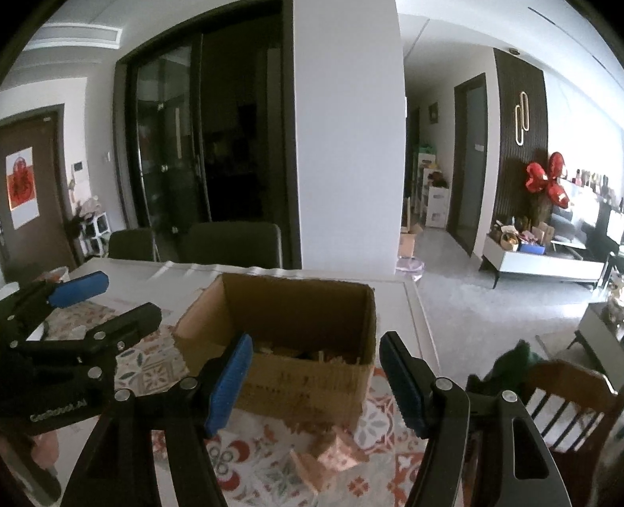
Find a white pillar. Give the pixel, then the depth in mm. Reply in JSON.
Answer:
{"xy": [348, 153], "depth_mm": 1228}

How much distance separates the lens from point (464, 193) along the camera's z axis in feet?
8.718

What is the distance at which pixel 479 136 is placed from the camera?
210.2 cm

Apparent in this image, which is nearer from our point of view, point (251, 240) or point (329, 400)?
point (329, 400)

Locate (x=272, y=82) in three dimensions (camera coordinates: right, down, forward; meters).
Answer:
(-0.248, -1.064, 1.238)

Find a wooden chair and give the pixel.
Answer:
[567, 400]

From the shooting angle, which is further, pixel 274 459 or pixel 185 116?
pixel 185 116

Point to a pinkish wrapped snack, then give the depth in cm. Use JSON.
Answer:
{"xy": [332, 456], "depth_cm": 20.6}

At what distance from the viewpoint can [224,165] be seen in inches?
59.87

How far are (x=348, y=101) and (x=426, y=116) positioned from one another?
11.328 ft

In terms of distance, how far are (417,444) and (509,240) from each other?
204.2cm

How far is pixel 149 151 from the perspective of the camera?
149.5cm

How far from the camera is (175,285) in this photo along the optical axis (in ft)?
2.060

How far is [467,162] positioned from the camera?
2500 millimetres

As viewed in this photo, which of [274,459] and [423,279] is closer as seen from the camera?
[274,459]

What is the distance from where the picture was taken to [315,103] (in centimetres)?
113.2

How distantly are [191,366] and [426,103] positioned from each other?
15.283 ft

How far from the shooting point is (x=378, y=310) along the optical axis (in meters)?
0.507

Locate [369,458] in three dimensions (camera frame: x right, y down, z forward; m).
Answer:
(0.072, 0.256, 0.221)

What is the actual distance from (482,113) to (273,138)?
235.1 centimetres
